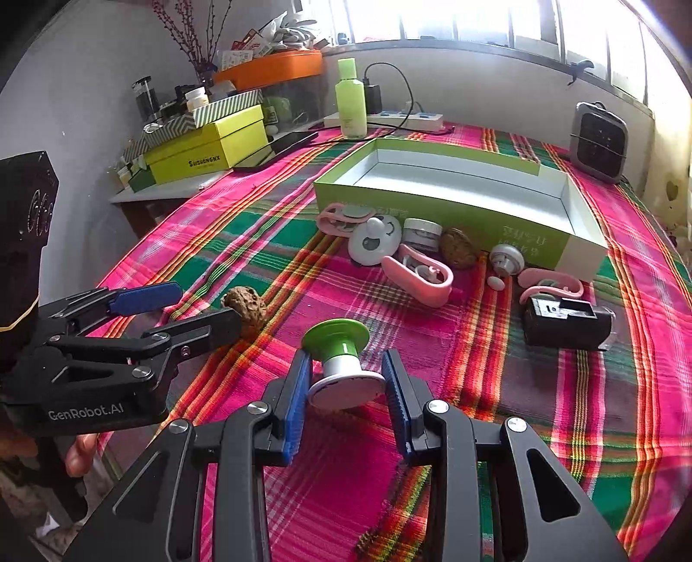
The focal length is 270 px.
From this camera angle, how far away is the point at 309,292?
0.571 ft

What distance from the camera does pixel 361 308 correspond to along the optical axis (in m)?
0.160

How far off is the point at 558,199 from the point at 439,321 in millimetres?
237

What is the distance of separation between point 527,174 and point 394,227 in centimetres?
19.7

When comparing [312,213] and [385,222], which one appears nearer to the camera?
[385,222]

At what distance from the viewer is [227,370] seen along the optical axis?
0.460 ft

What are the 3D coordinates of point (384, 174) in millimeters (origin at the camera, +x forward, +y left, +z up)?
(283, -47, 133)

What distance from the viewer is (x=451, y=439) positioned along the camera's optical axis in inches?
2.42

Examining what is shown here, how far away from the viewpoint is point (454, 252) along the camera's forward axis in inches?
6.21

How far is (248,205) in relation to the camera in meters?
0.283

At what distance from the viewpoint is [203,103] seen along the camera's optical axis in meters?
0.353

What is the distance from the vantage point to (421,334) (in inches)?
5.53

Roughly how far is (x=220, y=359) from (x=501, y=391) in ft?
0.518

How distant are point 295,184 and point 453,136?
317mm

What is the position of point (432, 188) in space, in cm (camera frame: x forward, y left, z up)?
(24.9, -9.1, 10.5)

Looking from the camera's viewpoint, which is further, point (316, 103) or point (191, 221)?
point (316, 103)

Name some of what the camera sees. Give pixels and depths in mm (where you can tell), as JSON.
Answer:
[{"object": "green bottle", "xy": [351, 100], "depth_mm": 365}, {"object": "green-and-white suction-cup spool", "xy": [342, 368], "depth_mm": 104}, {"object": "power strip", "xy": [407, 119], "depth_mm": 426}, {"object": "grey heater", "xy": [599, 141]}, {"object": "open green box", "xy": [433, 203], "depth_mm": 171}, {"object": "black block", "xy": [567, 322], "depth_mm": 106}]

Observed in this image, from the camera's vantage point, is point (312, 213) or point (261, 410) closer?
point (261, 410)
